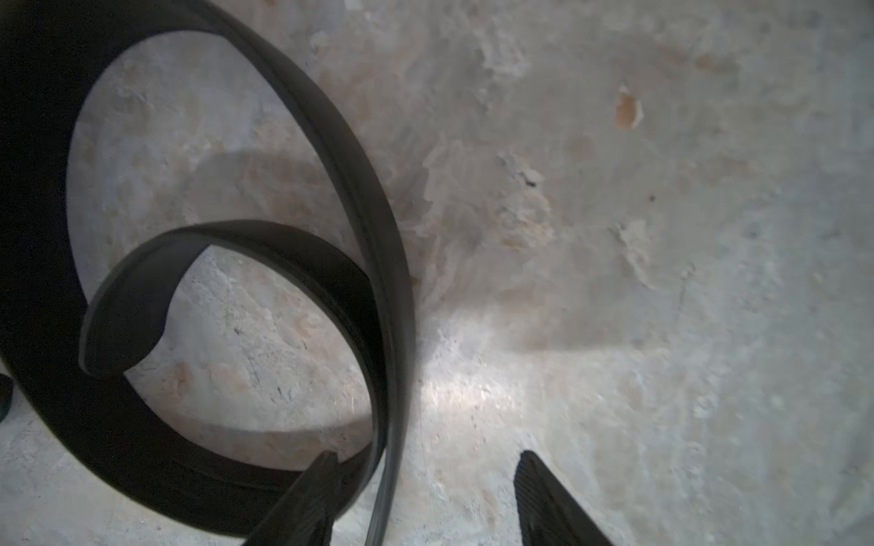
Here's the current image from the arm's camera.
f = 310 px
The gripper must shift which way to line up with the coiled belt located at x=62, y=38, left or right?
Left
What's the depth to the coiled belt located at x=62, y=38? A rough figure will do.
12 centimeters
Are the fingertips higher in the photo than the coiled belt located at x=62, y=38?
No
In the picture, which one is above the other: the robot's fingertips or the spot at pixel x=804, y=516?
The robot's fingertips
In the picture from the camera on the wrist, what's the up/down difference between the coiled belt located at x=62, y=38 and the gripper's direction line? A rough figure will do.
11 centimeters up
